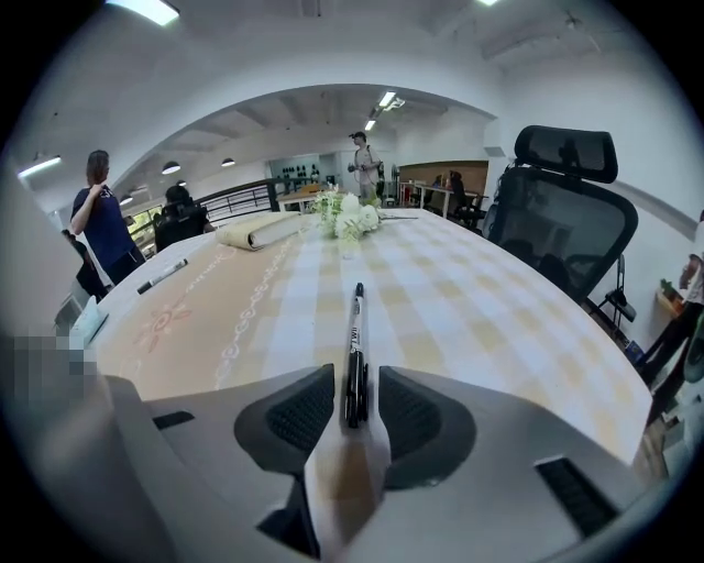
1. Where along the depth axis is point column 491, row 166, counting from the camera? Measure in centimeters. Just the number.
208.4
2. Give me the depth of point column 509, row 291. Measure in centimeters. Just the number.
18.0
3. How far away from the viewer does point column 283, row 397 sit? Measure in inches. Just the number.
2.5
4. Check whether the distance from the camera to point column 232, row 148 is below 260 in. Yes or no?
Yes.
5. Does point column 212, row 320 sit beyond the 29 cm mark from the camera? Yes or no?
No.
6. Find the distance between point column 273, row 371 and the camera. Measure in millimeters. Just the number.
118
